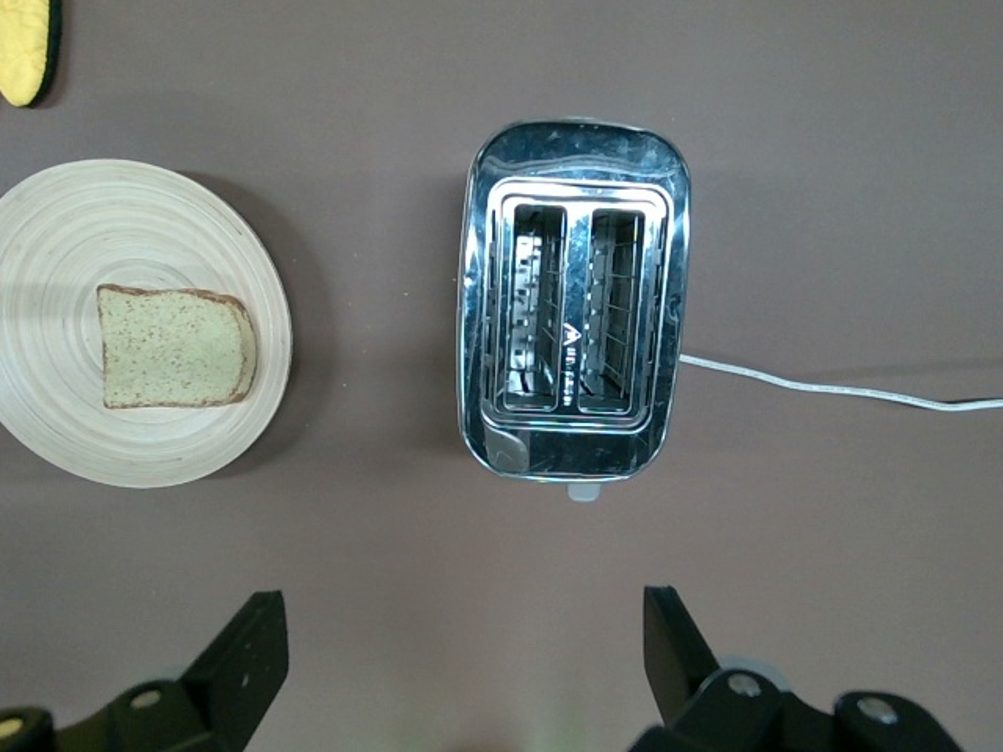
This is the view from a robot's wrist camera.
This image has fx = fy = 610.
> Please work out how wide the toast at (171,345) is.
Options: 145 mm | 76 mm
145 mm
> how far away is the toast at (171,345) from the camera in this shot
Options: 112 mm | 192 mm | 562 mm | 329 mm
562 mm
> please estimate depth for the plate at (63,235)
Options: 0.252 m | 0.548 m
0.548 m
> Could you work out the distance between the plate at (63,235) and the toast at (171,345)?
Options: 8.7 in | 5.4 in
5.4 in
